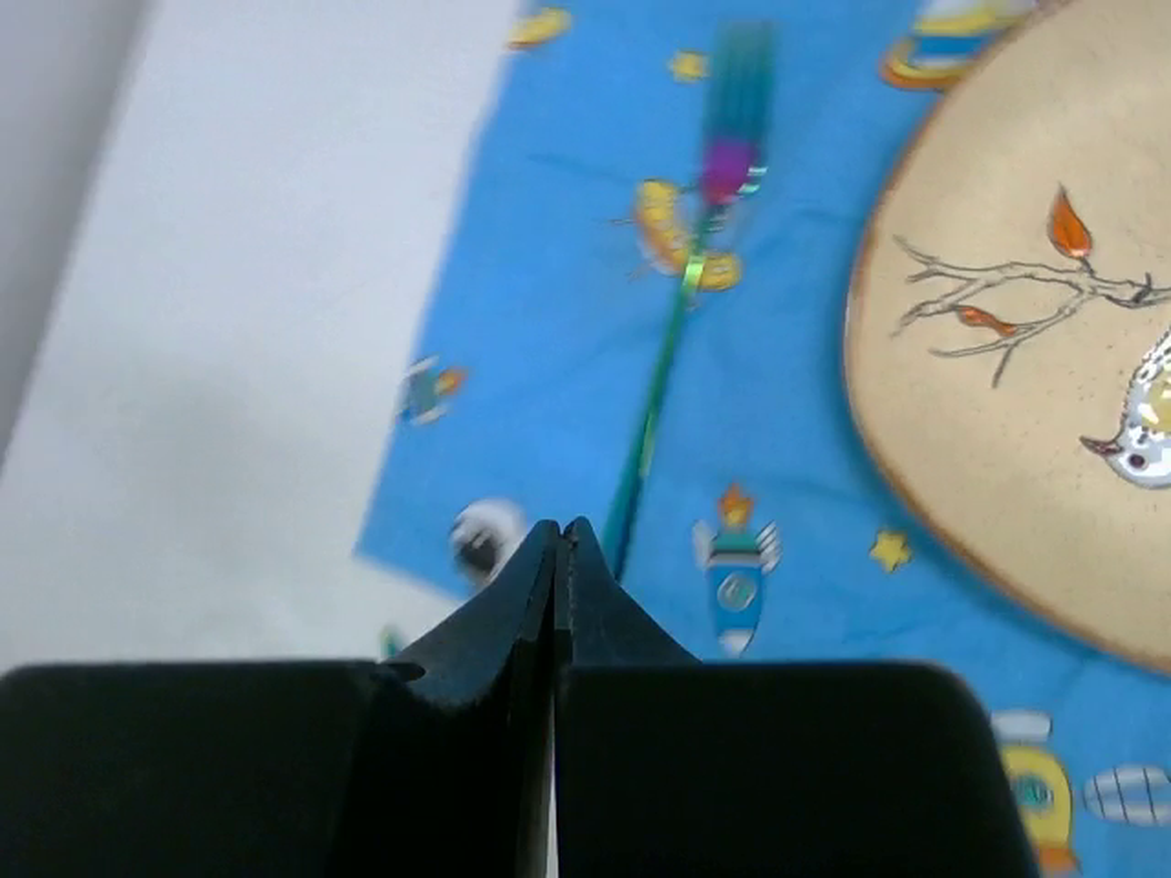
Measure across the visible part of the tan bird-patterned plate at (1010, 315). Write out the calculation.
Real size ≈ 16.2 cm
Opposite edges: (1008, 39), (1008, 591)
Size in the image = 591 - 39 = 552 px
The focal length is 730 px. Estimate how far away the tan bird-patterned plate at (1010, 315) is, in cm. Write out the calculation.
Distance from the camera = focal length × real size / size in the image = 730 × 16.2 / 552 = 21.4 cm
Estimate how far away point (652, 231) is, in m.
0.271
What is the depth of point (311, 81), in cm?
35.3
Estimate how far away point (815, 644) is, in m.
0.237
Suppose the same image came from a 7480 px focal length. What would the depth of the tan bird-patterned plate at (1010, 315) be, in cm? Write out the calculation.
Distance from the camera = focal length × real size / size in the image = 7480 × 16.2 / 552 = 219.5 cm
